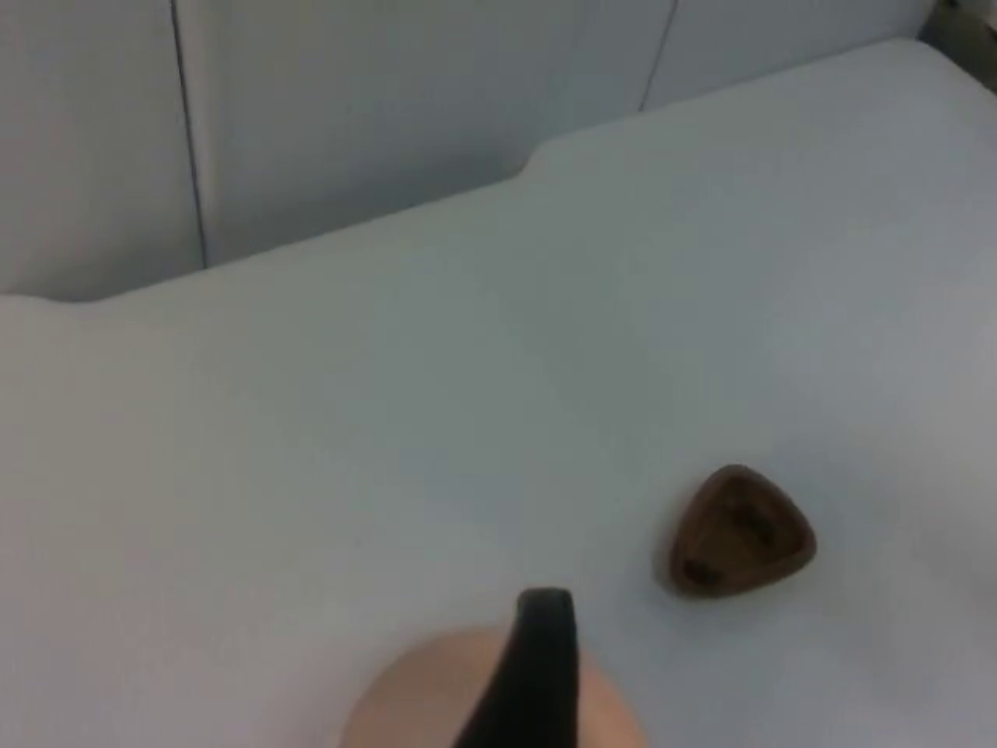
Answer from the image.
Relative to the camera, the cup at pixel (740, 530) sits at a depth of 588mm.
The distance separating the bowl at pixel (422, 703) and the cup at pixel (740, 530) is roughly 229mm.
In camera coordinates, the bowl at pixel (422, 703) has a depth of 471mm.
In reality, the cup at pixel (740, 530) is 65mm wide.
